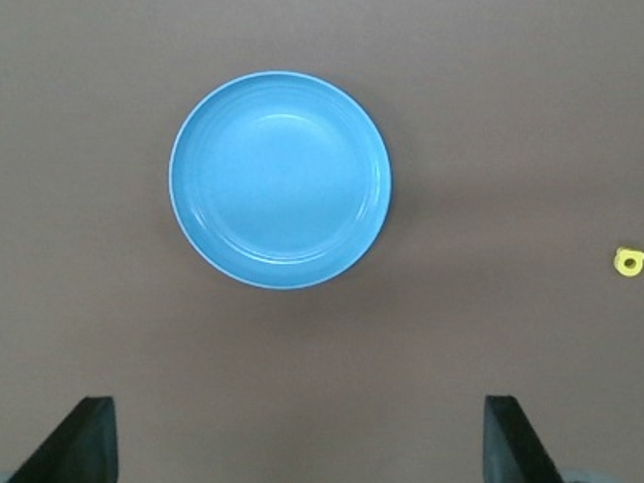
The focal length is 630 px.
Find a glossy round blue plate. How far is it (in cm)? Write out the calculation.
Location: (279, 181)
Edge pixels: (169, 180), (392, 180)
Size in the image = 392 − 169 = 223 px
Physical size ≈ 19.8 cm
Depth = focal length × physical size ÷ size in the image = 630 × 19.8 ÷ 223 = 55.9 cm
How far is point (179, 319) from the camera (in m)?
0.605
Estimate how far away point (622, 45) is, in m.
0.550
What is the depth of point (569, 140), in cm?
56.6
